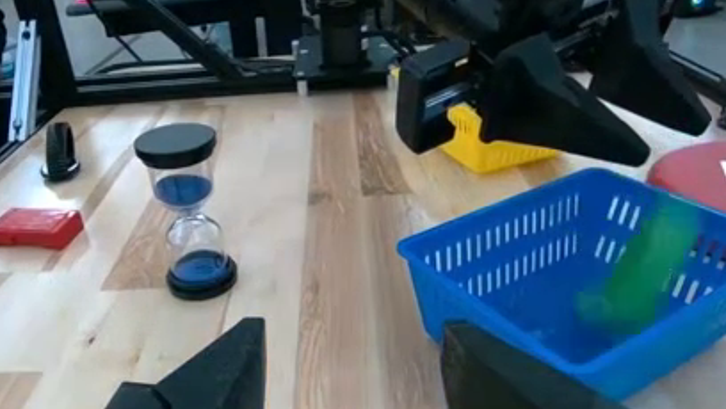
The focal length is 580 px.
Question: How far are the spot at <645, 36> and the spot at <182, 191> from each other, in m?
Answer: That's roughly 0.255 metres.

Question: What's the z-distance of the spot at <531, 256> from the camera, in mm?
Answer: Approximately 353 millimetres.

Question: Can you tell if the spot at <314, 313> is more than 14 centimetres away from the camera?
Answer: Yes.

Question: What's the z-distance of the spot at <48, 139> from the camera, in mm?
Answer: It's about 527 millimetres away.

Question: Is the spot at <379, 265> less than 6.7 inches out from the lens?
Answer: No.

